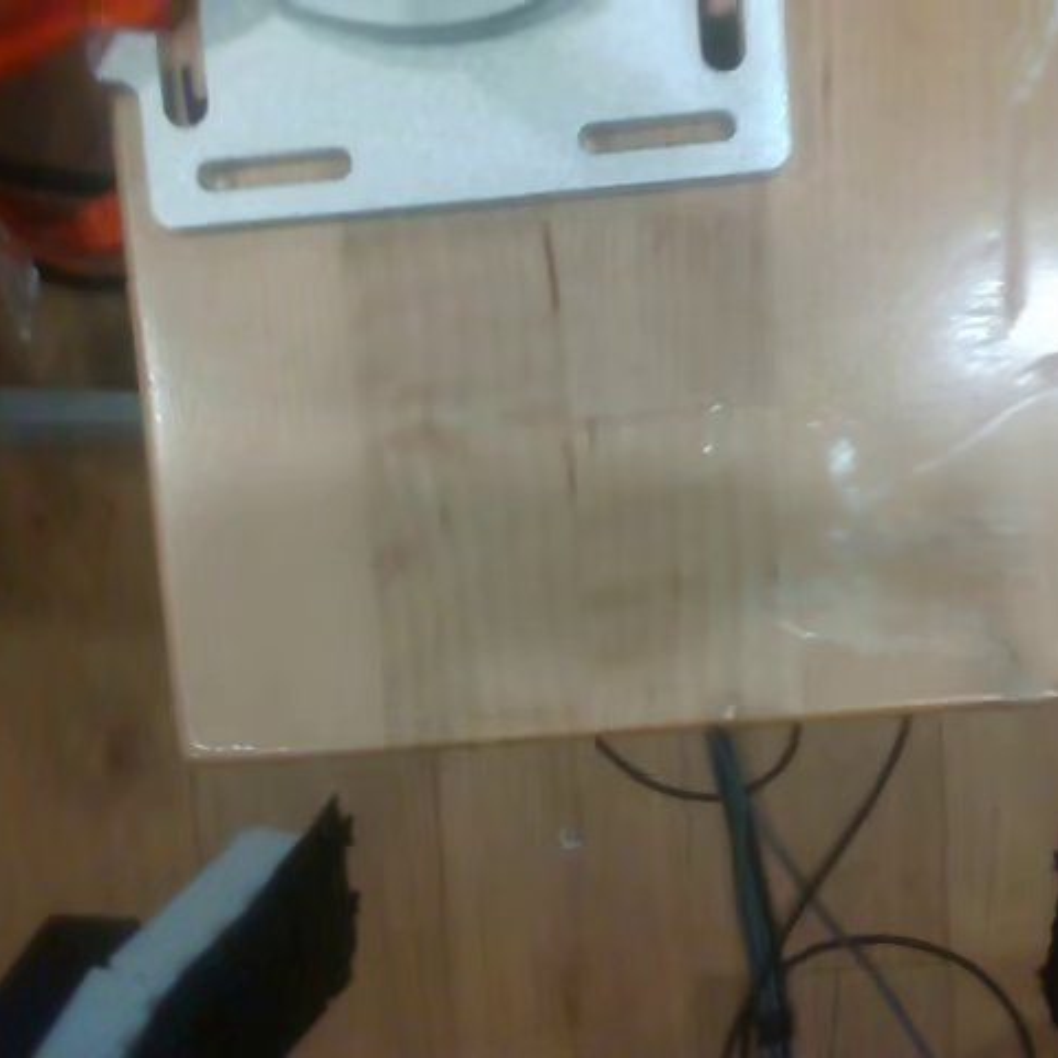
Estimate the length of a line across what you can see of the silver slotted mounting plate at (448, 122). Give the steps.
Real span ≈ 13.1 cm
Edge pixels: (141, 119), (785, 69)
Span in the image = √((785 - 141)² + (119 - 69)²) = 646 px
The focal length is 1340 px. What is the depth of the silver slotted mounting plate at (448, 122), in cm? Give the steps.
Distance from the camera = focal length × real span / span in the image = 1340 × 13.1 / 646 = 27.2 cm
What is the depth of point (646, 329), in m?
0.278
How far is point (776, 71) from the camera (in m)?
0.269
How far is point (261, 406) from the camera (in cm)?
28.4
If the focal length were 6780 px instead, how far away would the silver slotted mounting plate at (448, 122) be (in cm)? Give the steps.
Distance from the camera = focal length × real span / span in the image = 6780 × 13.1 / 646 = 137.5 cm
